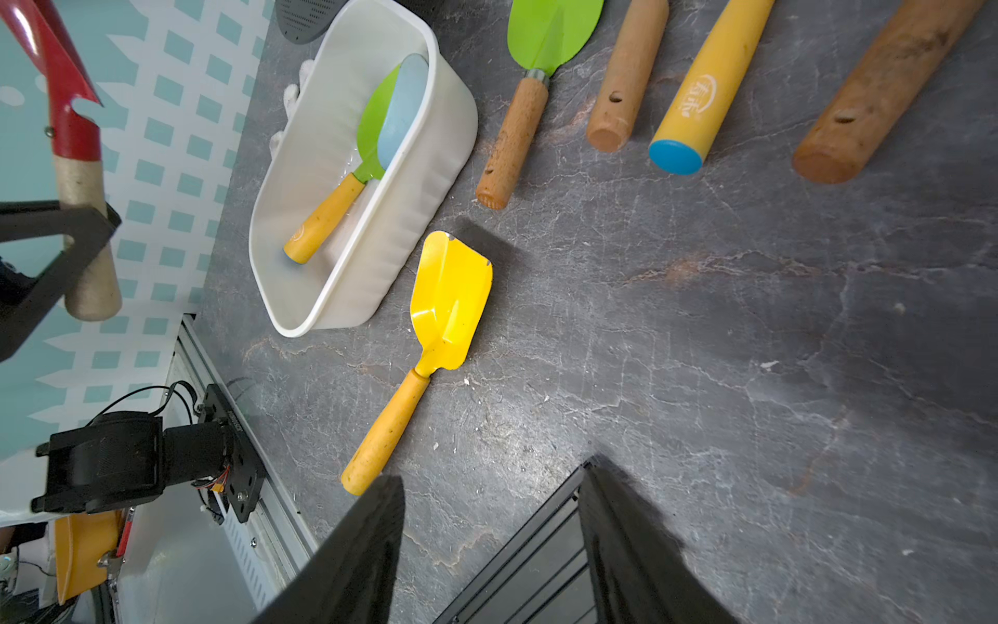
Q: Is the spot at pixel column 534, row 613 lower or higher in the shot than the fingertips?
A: Lower.
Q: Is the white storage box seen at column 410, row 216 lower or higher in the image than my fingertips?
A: Higher.
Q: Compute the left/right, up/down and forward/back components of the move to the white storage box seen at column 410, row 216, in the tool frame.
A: Left by 6.3cm, up by 2.4cm, forward by 19.8cm.
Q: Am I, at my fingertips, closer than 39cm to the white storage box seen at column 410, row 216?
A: Yes.
